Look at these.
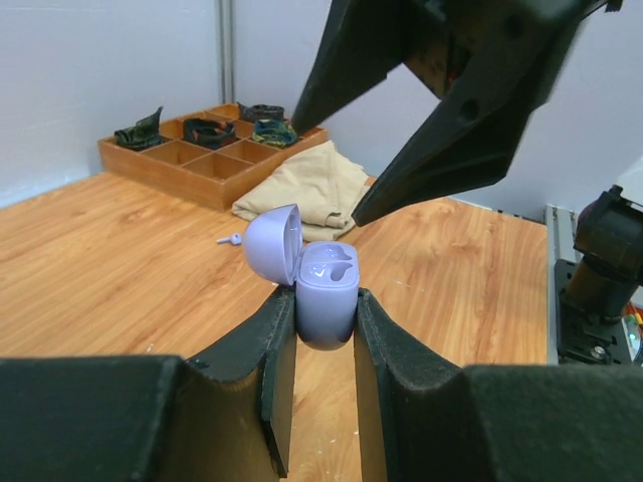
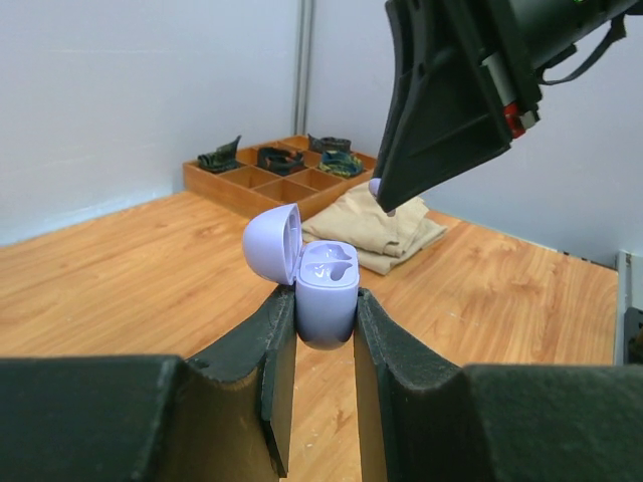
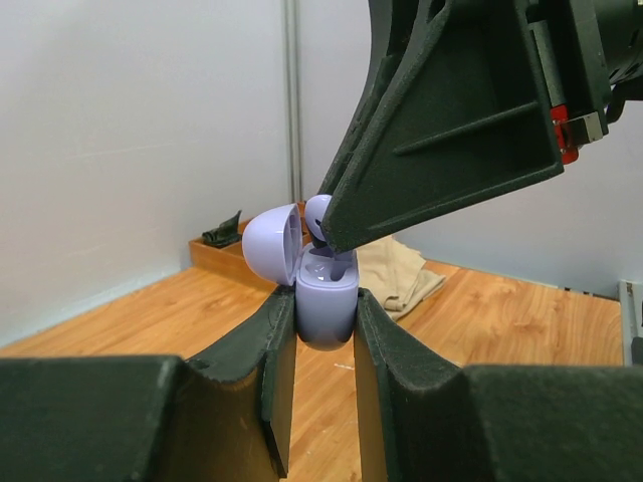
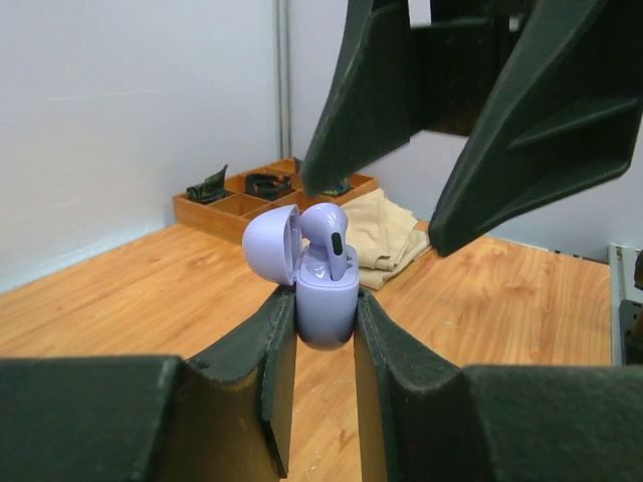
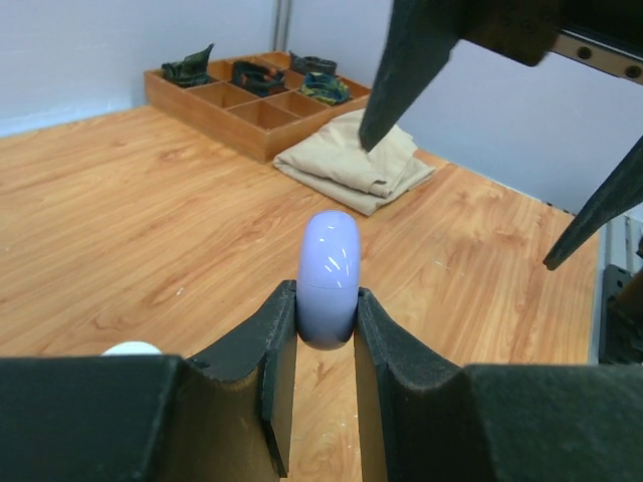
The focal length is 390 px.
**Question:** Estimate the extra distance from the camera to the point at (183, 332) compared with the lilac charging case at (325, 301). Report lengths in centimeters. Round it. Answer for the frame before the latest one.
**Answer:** 35

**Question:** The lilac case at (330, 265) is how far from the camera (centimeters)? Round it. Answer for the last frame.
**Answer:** 12

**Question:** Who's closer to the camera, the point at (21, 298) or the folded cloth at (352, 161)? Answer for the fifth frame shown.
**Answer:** point at (21, 298)

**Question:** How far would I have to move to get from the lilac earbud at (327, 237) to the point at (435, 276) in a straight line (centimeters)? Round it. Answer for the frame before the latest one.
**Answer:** 49

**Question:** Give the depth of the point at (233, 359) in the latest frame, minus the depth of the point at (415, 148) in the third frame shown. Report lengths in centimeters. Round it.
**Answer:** -5

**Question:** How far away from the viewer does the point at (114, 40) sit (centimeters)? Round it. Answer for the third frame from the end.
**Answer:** 61

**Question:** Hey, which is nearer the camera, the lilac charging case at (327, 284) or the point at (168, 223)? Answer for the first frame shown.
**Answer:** lilac charging case at (327, 284)

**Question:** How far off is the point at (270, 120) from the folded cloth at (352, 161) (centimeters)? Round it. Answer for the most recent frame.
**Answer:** 17

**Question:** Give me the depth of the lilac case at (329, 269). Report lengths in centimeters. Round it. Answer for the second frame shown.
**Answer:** 13

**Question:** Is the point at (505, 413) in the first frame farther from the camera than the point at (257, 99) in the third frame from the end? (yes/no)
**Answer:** No

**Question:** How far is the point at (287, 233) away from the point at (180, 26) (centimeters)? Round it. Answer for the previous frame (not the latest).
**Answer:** 72

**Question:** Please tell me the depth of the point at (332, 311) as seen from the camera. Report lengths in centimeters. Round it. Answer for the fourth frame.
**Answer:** 12

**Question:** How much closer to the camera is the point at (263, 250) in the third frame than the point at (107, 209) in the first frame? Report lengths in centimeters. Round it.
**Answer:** 44

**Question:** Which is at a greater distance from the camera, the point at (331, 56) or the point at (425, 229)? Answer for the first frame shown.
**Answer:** point at (425, 229)

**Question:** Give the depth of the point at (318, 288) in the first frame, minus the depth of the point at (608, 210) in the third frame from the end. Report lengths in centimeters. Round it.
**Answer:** -57

